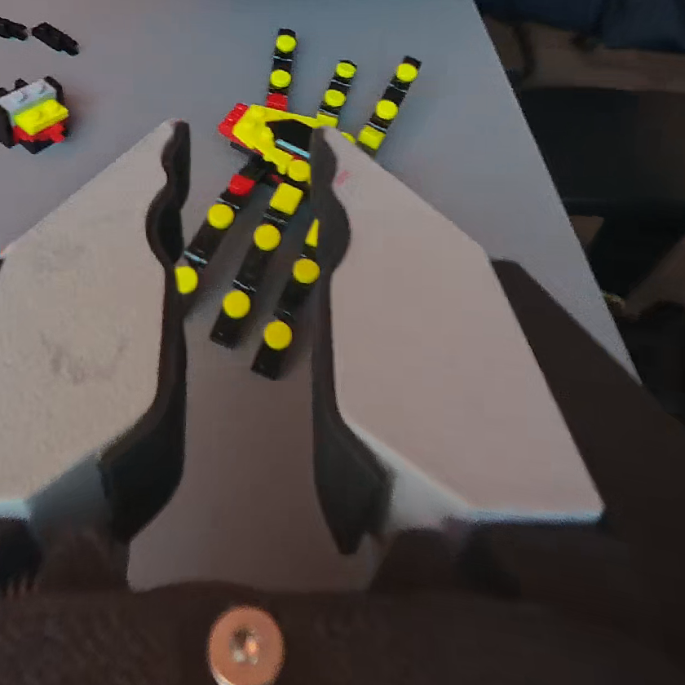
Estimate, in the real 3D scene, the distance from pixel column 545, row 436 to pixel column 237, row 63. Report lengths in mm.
242 millimetres
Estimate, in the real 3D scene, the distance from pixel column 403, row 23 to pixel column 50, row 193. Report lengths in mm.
204 millimetres
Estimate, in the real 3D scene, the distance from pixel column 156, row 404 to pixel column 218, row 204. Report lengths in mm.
143 millimetres
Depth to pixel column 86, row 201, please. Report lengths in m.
0.10 metres
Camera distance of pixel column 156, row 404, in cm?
7 centimetres
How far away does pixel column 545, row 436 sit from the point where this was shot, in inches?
3 inches
